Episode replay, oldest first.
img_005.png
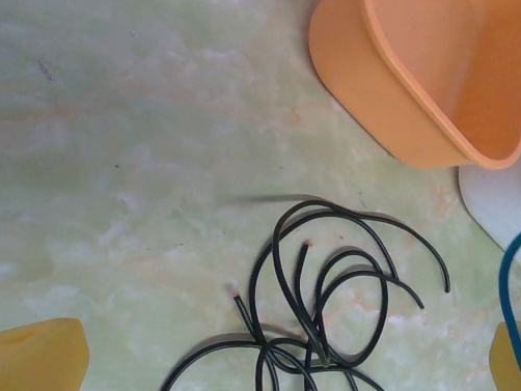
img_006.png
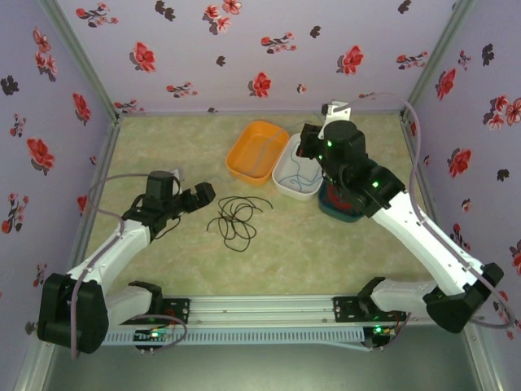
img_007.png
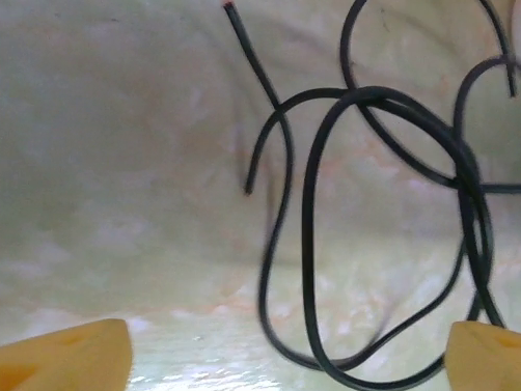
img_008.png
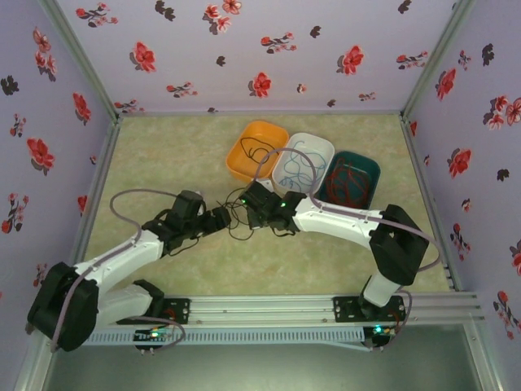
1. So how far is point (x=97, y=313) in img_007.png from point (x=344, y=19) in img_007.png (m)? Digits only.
0.155
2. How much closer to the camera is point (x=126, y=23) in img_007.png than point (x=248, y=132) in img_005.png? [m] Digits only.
0.092
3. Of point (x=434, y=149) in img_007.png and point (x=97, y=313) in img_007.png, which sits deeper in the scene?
point (x=434, y=149) in img_007.png
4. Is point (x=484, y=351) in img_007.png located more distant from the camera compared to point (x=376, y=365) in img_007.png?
no
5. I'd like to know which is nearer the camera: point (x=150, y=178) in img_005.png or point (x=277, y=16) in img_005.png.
point (x=150, y=178) in img_005.png
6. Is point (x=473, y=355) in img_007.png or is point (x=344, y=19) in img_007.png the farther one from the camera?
point (x=344, y=19) in img_007.png
